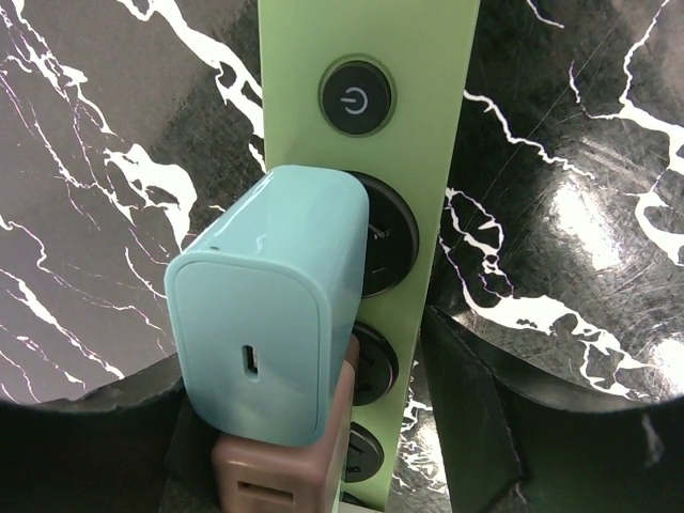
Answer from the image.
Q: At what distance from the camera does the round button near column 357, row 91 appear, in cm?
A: approximately 9.2 cm
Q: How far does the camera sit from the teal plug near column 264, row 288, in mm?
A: approximately 69 mm
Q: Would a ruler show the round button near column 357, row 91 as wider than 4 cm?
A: no
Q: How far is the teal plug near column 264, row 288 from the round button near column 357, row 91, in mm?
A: approximately 50 mm
